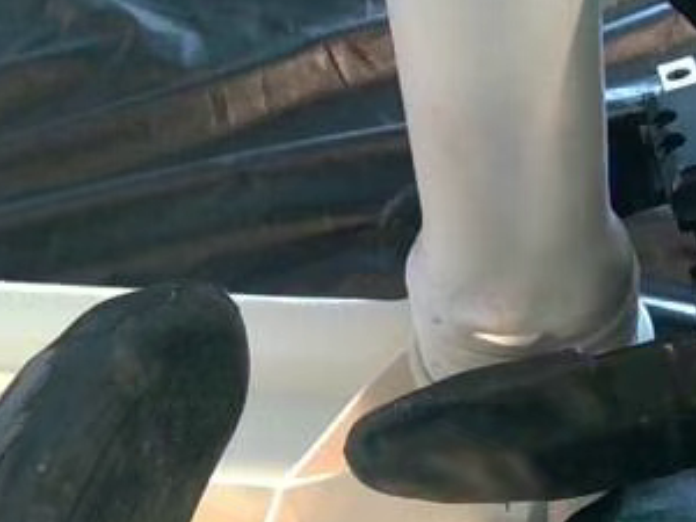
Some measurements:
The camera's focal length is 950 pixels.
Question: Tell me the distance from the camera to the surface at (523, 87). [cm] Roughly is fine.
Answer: 15 centimetres

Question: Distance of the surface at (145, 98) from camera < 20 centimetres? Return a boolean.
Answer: false

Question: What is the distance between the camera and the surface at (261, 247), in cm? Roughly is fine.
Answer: 31 centimetres

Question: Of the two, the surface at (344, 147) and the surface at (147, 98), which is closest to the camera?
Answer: the surface at (344, 147)

